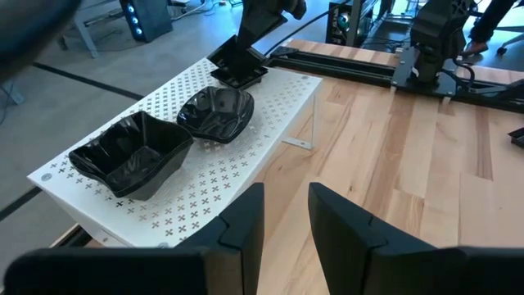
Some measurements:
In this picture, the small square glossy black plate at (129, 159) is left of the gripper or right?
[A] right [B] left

B

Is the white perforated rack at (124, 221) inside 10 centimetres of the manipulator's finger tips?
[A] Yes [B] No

B

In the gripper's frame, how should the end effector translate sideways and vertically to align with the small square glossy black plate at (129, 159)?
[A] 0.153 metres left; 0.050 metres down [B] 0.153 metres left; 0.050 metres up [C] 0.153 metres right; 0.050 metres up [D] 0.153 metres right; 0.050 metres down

A

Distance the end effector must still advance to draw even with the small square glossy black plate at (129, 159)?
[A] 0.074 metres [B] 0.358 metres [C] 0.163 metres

C

